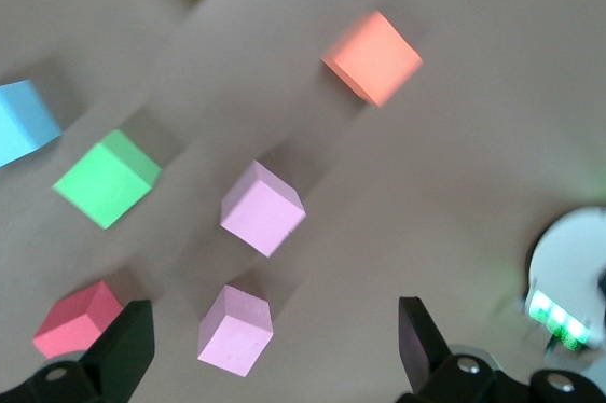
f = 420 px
Operator: The purple block seen at (261, 207) is fixed in place; which horizontal direction should the green block seen at (114, 174) be shifted to reach it?
Robot: Right
Operator: Seen in this image, does the gripper lie right or left of the pink block seen at (237, 324)?
Robot: Right
Operator: On screen, must the light blue block seen at (4, 123) move down or up to reach the purple block seen at (261, 207)?
Robot: Down
Operator: Taking the light blue block seen at (4, 123) as reference, does the green block seen at (114, 174) lie to the right or left of it in the picture?
Robot: Right
Operator: Relative to where the pink block seen at (237, 324) is in the frame, is the purple block seen at (261, 207) up or down?
Robot: Up
